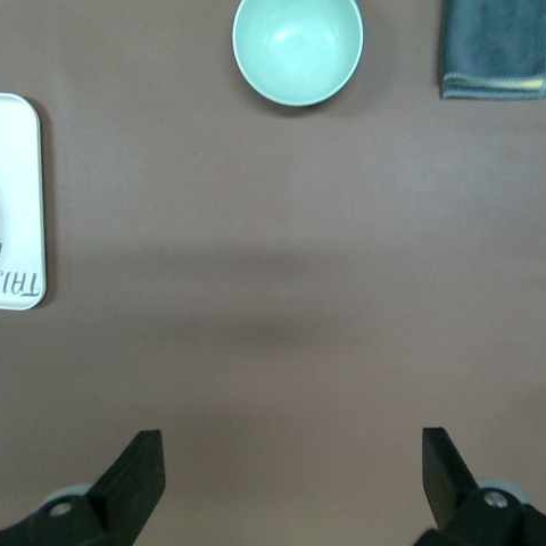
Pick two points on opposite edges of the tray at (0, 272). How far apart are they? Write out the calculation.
Actual span ~ 27.0 cm
Opposite edges: (1, 93), (1, 308)
Span in pixels = 308 - 93 = 215 px
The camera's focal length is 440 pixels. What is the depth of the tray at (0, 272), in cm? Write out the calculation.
Distance = focal length * actual span / span in pixels = 440 * 27.0 / 215 = 55.3 cm
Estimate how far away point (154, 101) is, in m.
0.525
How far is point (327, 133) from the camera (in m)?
0.515
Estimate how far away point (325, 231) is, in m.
0.531
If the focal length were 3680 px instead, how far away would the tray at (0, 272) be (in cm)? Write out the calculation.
Distance = focal length * actual span / span in pixels = 3680 * 27.0 / 215 = 462.1 cm
